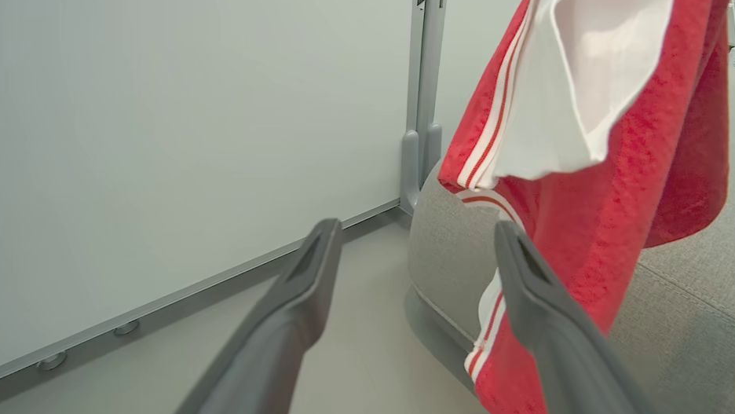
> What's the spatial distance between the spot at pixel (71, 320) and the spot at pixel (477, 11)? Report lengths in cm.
The real-world distance between the spot at pixel (71, 320) and the spot at pixel (477, 11) is approximately 85.7 cm.
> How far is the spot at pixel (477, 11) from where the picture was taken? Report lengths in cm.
From the lens, the spot at pixel (477, 11) is about 74.2 cm away.
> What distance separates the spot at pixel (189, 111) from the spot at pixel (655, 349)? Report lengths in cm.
Taking depth into account, the spot at pixel (189, 111) and the spot at pixel (655, 349) are 58.3 cm apart.
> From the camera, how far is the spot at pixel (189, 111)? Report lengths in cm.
The distance between the lens and the spot at pixel (189, 111) is 51.8 cm.
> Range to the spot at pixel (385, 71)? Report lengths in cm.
Along the camera's viewing axis, the spot at pixel (385, 71) is 67.8 cm out.
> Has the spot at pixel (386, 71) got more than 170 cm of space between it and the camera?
No.
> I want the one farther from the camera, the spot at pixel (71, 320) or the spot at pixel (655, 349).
Comparing how far the spot at pixel (71, 320) and the spot at pixel (655, 349) are from the camera, the farther is the spot at pixel (71, 320).
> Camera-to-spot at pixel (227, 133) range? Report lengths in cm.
The distance between the lens and the spot at pixel (227, 133) is 56.3 cm.
